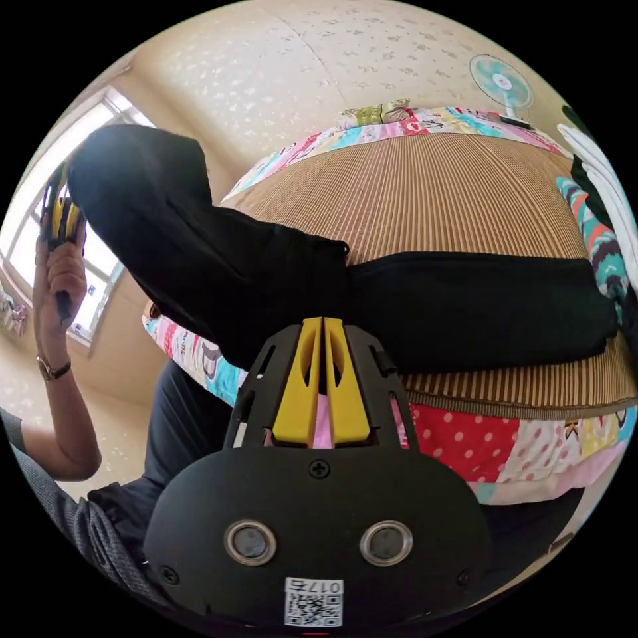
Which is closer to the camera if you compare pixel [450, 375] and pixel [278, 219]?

pixel [450, 375]

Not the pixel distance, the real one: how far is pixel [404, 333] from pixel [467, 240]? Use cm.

15.0

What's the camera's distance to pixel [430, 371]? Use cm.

13.4

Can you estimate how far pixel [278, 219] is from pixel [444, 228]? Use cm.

35.6

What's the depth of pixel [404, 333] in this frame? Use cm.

15.0

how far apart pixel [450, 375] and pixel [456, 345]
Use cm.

2.5

